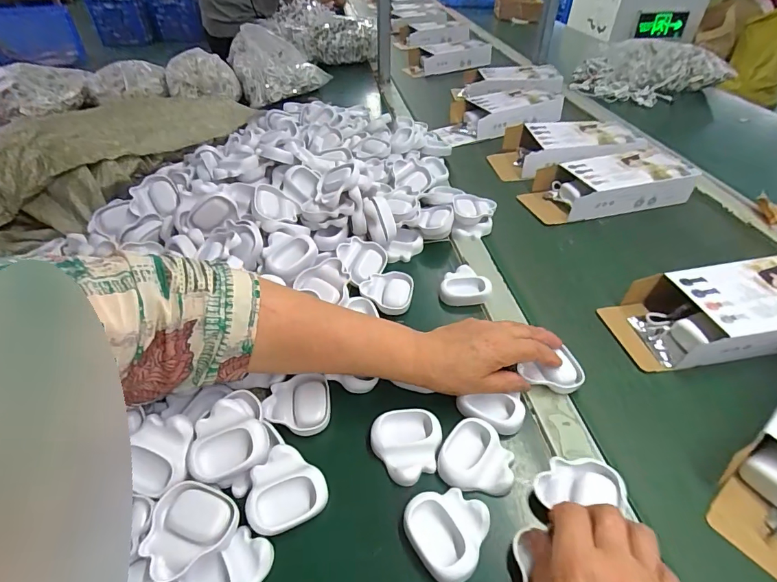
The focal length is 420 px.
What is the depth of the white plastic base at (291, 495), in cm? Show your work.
Edges: (280, 444), (280, 534)
Physical size: about 7.3 cm
Size in pixels = 534 - 444 = 90 px
Depth = focal length * physical size / size in pixels = 420 * 7.3 / 90 = 34.1 cm
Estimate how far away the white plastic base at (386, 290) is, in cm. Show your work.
Edges: (358, 287), (414, 287)
Physical size: about 6.8 cm
Size in pixels = 414 - 358 = 56 px
Depth = focal length * physical size / size in pixels = 420 * 6.8 / 56 = 51.0 cm
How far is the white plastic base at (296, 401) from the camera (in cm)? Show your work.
Edges: (262, 405), (330, 405)
Physical size: about 6.6 cm
Size in pixels = 330 - 262 = 68 px
Depth = focal length * physical size / size in pixels = 420 * 6.6 / 68 = 40.8 cm
